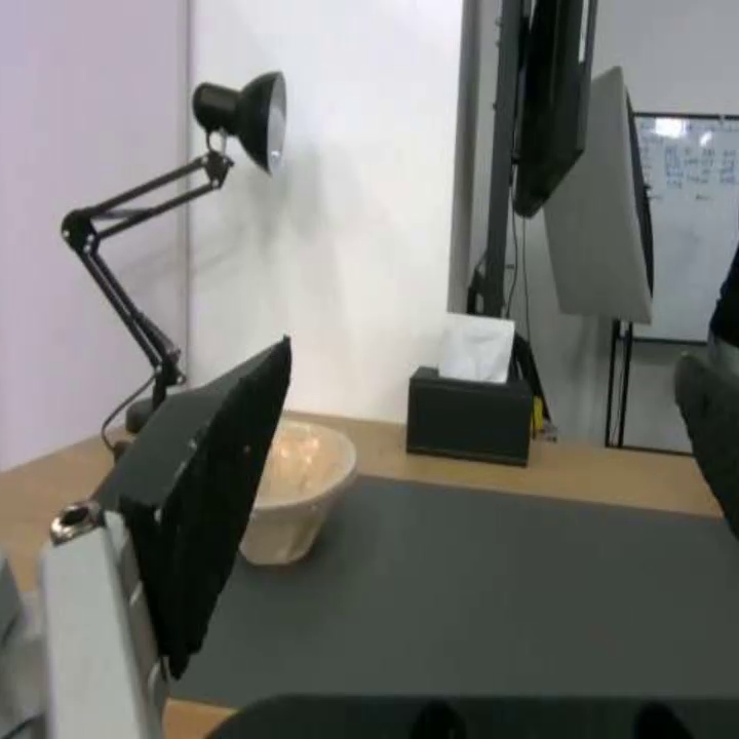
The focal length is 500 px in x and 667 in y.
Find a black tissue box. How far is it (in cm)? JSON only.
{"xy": [462, 419], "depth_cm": 79.5}
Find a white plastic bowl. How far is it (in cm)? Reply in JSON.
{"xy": [311, 460], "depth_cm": 59.1}
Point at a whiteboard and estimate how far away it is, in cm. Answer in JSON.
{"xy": [691, 152], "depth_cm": 258.4}
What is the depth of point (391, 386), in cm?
97.3
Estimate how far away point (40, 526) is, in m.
0.51
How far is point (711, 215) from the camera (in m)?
2.60
